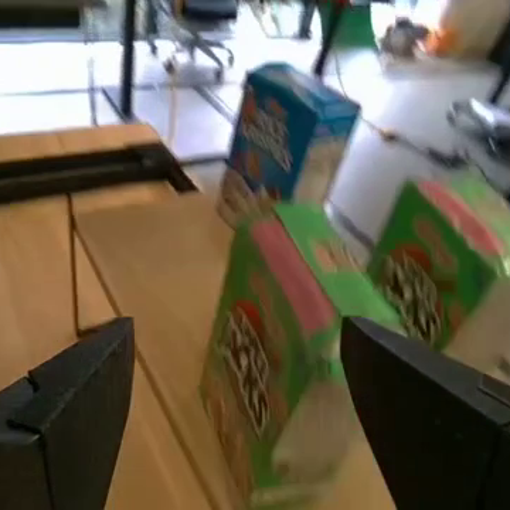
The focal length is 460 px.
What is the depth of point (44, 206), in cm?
60.3
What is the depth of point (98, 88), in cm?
295.9
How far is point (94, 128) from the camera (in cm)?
77.5
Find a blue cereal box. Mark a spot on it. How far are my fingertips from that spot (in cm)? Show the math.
Where the fingertips would meet: pixel (244, 334), depth ≈ 10.9 cm
Blue cereal box: pixel (296, 115), depth ≈ 29.1 cm
Forward = object depth - fingertip depth = 29.1 - 10.9 = 18.2 cm
Right of the fingertips ≈ 5.1 cm
Down from the fingertips ≈ -10.8 cm
Total distance = sqrt(forward^2 + right^2 + down^2) = sqrt(18.2^2 + 5.1^2 + (-10.8)^2) = 21.8 cm
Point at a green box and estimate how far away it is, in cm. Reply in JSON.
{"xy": [469, 268], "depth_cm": 19.5}
